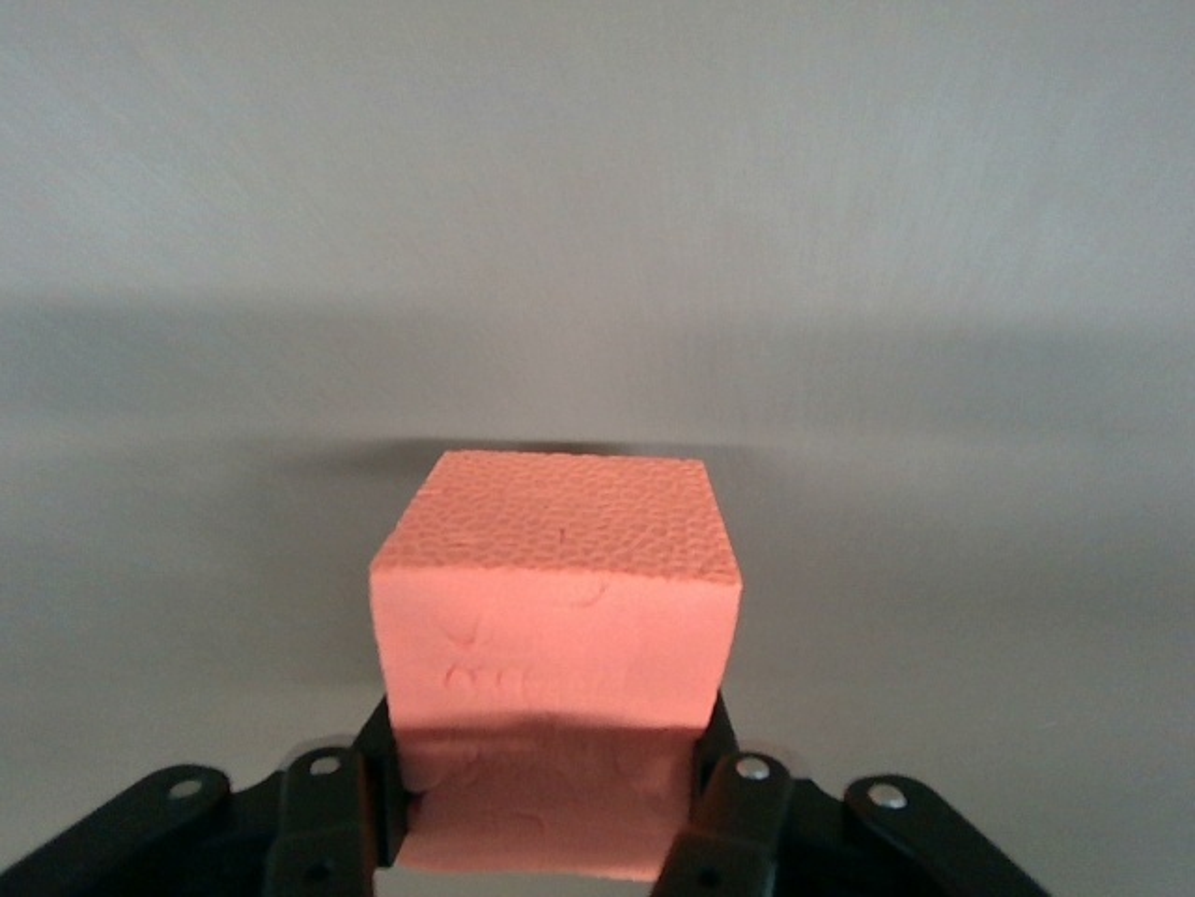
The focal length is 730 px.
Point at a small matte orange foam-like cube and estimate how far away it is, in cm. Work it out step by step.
Pixel: (553, 593)
Endpoints: (382, 657), (723, 671)
Size in pixels = √((723 − 382)² + (671 − 657)²) = 341 px
True size ≈ 5.6 cm
Distance = focal length × true size / size in pixels = 730 × 5.6 / 341 = 12.0 cm
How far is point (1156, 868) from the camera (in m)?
0.250
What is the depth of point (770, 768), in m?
0.114
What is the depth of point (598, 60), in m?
0.176
